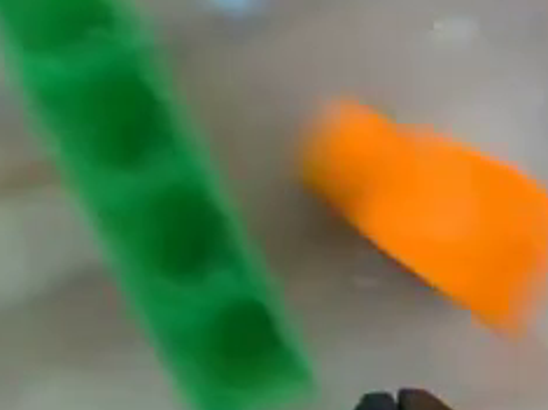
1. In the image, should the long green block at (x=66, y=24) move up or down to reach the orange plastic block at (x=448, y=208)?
down
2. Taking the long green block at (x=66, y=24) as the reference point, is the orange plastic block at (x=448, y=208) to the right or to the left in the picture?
right
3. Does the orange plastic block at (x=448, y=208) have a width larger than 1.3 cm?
yes
